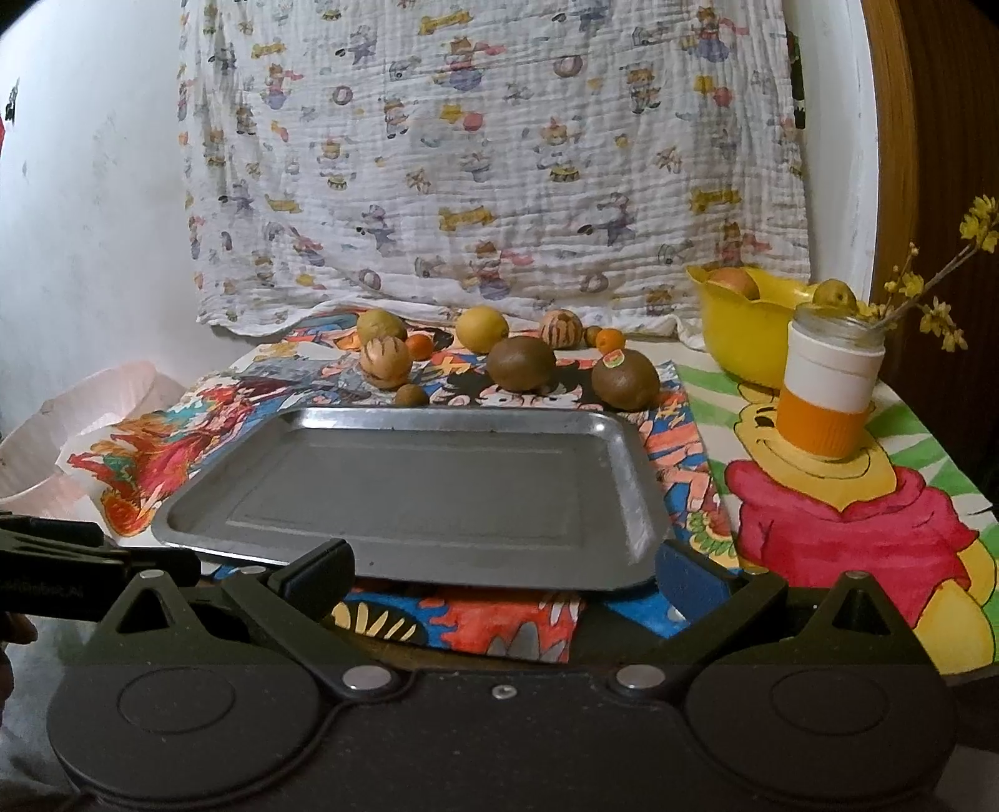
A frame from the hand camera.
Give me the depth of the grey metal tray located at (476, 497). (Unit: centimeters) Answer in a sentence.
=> The grey metal tray located at (476, 497) lies at roughly 28.7 cm from the camera.
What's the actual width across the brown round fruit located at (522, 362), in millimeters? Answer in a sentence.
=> In reality, the brown round fruit located at (522, 362) is 65 mm wide.
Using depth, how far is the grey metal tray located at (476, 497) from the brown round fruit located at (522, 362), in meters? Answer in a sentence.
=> The brown round fruit located at (522, 362) lies at a distance from the grey metal tray located at (476, 497) of about 0.168 m.
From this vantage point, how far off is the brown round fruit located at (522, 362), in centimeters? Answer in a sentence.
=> Along the camera's viewing axis, the brown round fruit located at (522, 362) is 41.7 cm out.
